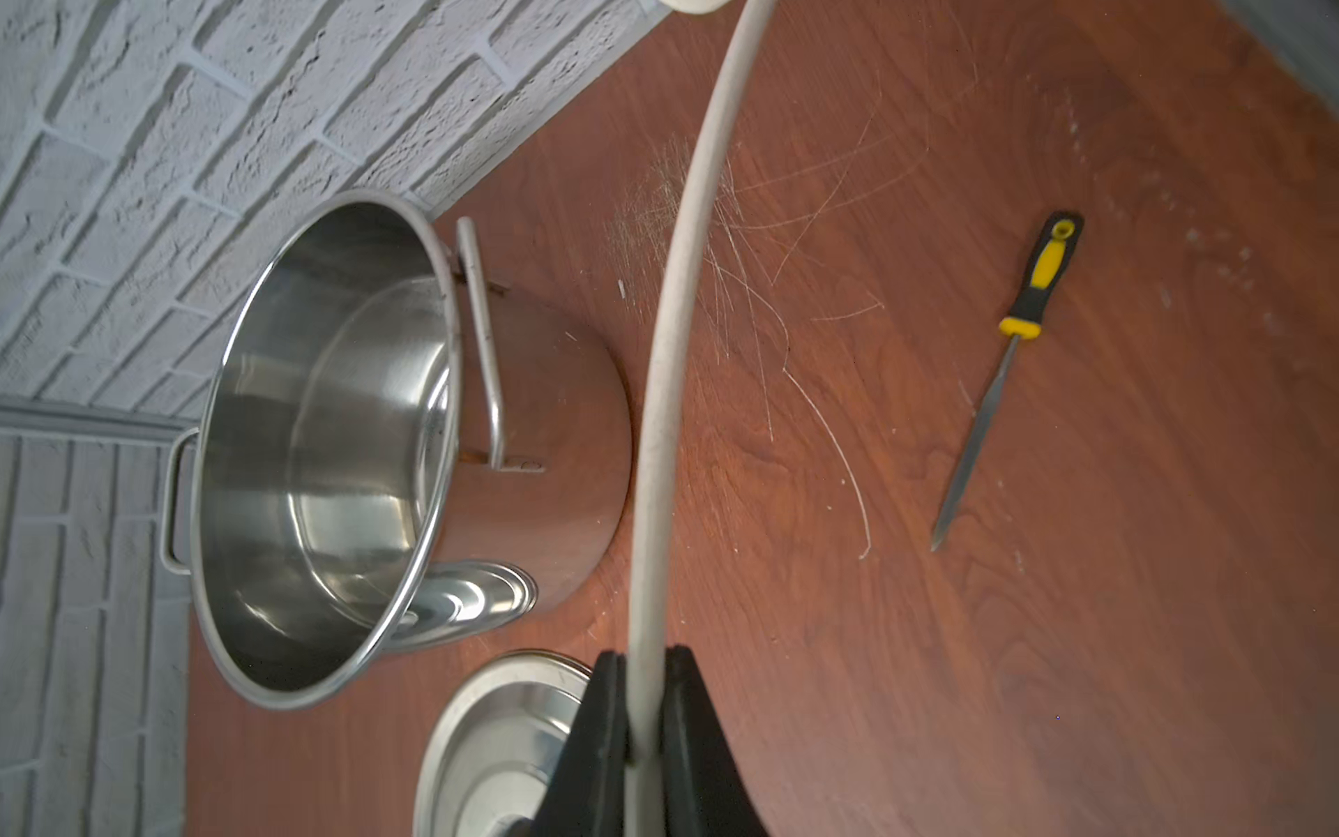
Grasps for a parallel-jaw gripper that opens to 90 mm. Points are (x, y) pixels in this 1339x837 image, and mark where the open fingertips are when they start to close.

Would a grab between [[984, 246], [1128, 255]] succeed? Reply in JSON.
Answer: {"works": true}

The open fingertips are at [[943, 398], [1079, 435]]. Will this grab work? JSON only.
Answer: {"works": false, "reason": "misses"}

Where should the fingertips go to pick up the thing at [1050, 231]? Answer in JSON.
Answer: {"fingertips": [[989, 290], [1075, 308]]}

